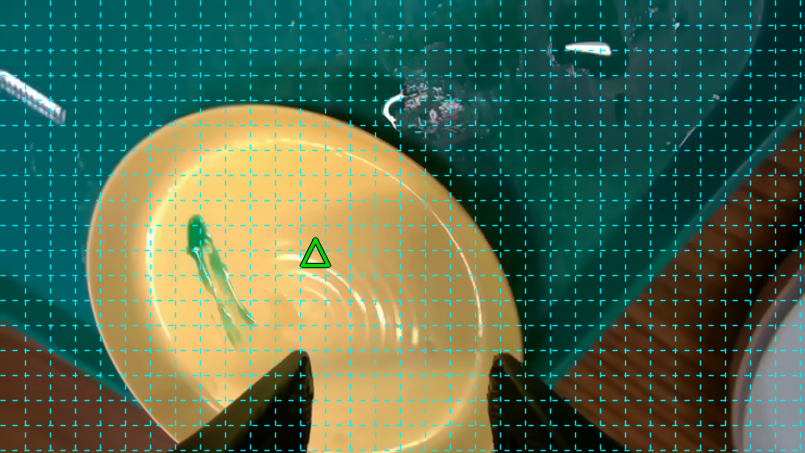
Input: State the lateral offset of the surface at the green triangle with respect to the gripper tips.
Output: 36 millimeters to the left to line up with the surface at the green triangle.
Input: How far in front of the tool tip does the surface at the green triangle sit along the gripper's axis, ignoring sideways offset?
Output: About 79 millimeters.
